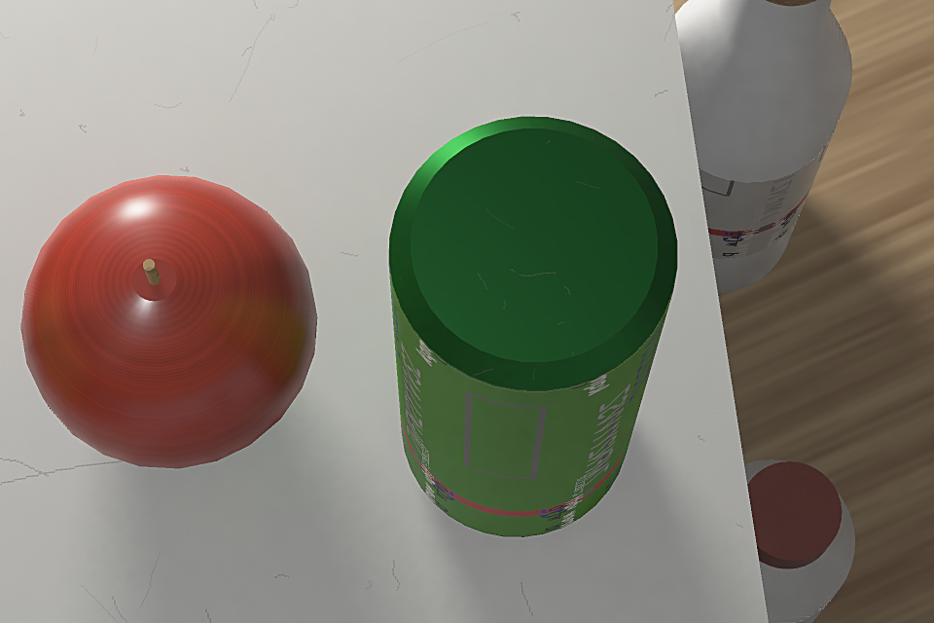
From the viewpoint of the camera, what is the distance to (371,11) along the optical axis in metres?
0.594

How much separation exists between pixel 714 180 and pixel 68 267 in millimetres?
296

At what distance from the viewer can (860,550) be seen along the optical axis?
2.743 feet

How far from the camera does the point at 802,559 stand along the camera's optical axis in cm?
70.5

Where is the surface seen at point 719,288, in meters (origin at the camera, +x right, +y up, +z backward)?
(0.091, 0.008, -0.858)

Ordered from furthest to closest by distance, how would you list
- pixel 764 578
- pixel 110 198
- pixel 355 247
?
pixel 764 578, pixel 355 247, pixel 110 198

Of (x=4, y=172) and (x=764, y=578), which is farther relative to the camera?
(x=764, y=578)

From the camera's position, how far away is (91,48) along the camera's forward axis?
0.590 m

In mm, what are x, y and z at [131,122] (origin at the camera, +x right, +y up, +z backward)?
(-82, 46, -584)

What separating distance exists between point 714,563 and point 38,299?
0.166 meters

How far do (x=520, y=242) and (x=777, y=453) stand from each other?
429mm

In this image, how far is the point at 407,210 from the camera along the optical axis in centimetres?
43.7

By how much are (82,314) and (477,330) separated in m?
0.116

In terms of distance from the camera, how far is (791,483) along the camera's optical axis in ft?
2.334

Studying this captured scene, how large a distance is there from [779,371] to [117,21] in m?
0.343

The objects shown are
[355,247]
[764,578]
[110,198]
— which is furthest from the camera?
[764,578]

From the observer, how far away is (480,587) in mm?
551

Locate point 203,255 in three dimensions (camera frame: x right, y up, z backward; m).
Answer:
(-0.056, 0.012, -0.512)

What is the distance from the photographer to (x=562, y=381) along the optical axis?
16.91 inches

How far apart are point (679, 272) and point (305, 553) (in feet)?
0.367

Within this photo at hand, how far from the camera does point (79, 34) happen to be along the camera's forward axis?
1.940 feet

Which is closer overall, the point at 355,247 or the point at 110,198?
the point at 110,198
